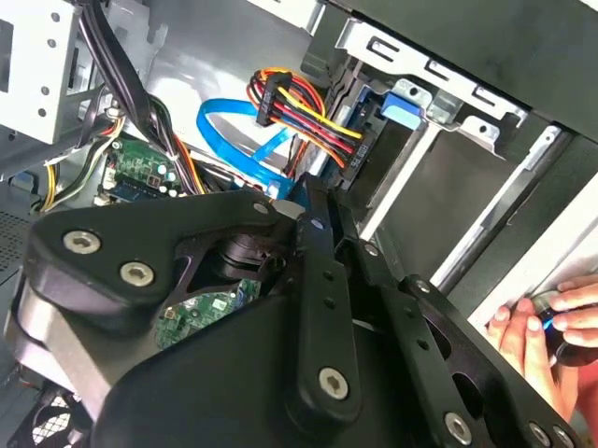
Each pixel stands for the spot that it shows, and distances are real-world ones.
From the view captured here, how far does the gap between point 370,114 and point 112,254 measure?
5.10 inches

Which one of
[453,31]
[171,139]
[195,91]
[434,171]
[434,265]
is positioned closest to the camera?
[453,31]

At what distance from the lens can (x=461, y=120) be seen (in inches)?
6.35

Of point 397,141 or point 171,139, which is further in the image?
point 171,139

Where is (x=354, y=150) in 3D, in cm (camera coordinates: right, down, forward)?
(2.6, -3.2, 16.7)

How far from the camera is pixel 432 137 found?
6.61 inches

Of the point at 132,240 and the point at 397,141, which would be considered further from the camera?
the point at 397,141

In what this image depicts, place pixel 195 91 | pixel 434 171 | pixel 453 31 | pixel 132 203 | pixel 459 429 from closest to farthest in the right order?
pixel 459 429 < pixel 132 203 < pixel 453 31 < pixel 434 171 < pixel 195 91

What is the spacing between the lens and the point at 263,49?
0.966 ft

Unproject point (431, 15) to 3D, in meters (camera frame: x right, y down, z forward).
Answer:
(0.048, -0.074, 0.131)

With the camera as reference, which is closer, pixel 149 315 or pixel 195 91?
pixel 149 315

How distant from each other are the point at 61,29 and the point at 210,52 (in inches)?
6.48

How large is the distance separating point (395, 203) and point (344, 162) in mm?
182

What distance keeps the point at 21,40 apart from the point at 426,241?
0.238 meters

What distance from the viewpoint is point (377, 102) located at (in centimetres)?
16.4

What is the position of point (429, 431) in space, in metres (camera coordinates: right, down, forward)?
(0.023, 0.036, 0.063)

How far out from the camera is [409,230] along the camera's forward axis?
11.16 inches

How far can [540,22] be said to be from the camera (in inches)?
5.13

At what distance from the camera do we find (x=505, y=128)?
0.514ft

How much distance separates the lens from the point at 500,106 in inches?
5.79

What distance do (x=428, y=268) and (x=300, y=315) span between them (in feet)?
0.572

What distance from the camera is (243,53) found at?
29.6 centimetres
